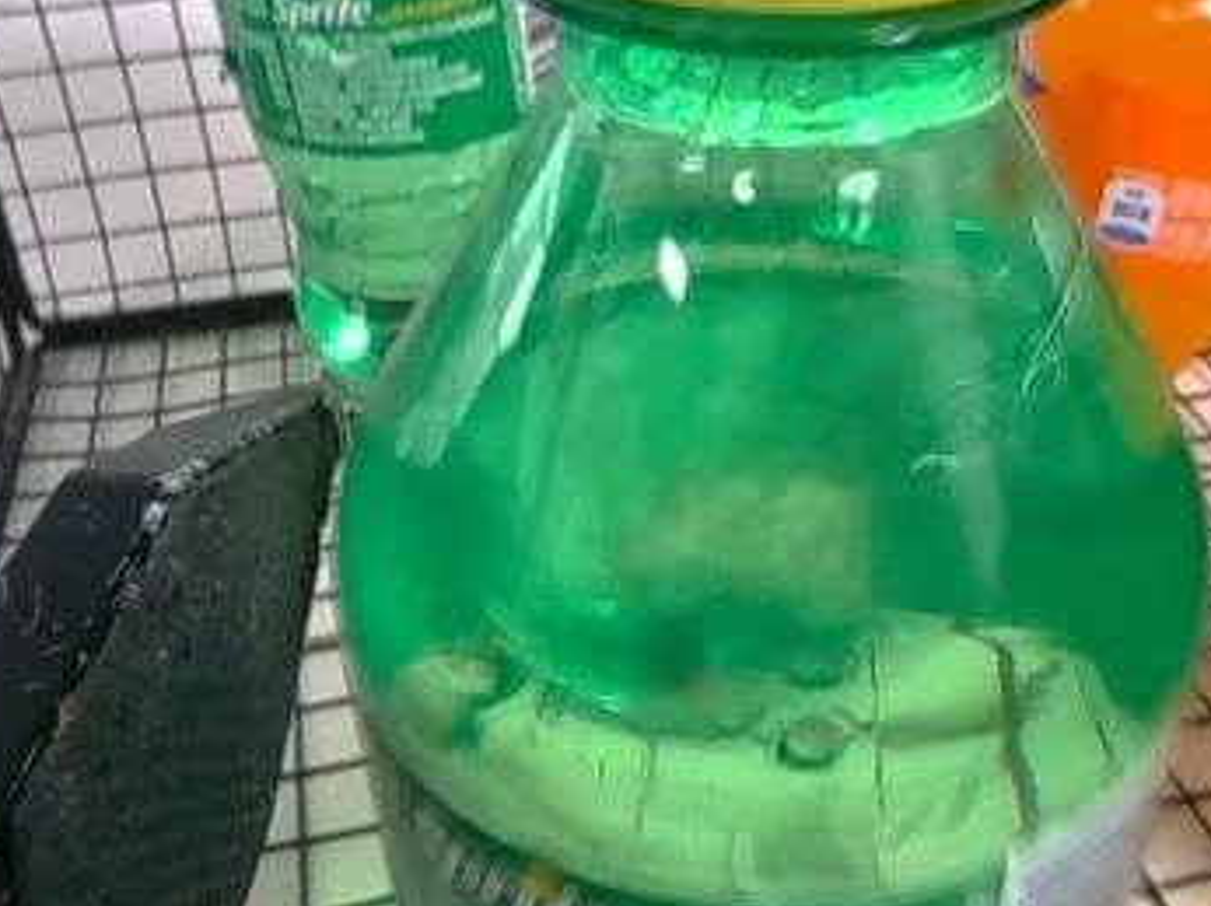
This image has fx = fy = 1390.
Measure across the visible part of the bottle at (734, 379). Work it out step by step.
True span ≈ 5.5 cm
Edge pixels: (383, 379), (1163, 379)
Span in the image = 1163 − 383 = 780 px
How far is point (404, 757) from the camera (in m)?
0.093
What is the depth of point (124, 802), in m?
0.066
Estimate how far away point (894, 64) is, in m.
0.076
